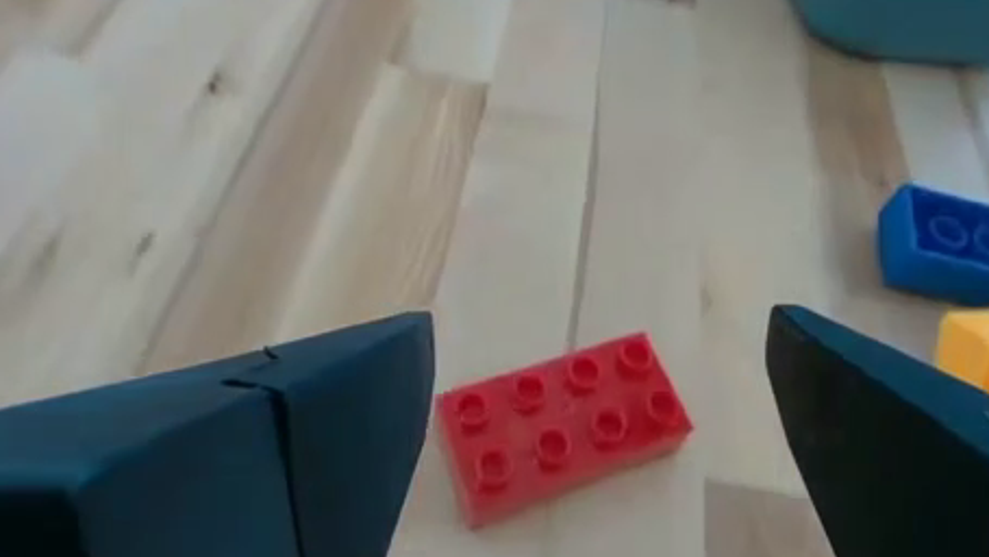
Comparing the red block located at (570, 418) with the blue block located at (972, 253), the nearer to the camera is the red block.
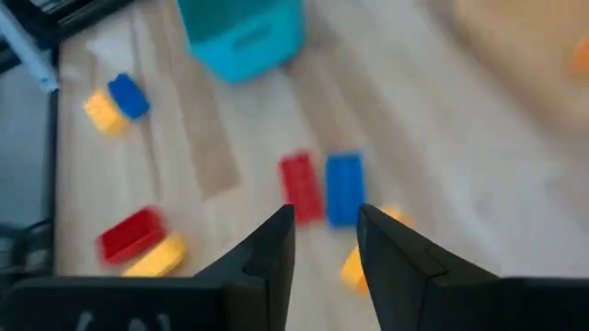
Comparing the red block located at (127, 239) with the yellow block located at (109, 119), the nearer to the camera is the red block.
